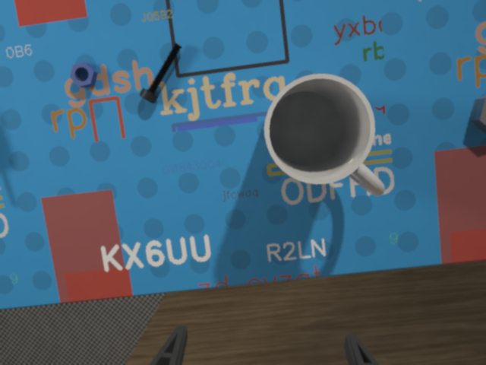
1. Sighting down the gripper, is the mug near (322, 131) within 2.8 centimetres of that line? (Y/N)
N.
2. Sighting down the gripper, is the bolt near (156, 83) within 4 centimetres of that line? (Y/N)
N.
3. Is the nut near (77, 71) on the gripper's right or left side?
Left!
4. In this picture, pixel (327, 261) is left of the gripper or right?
Going by the photo, right.
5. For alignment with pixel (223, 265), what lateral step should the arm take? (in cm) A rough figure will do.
Probably 3 centimetres left.
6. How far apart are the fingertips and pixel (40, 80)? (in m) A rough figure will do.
Pixel (40, 80) is 0.33 metres away.
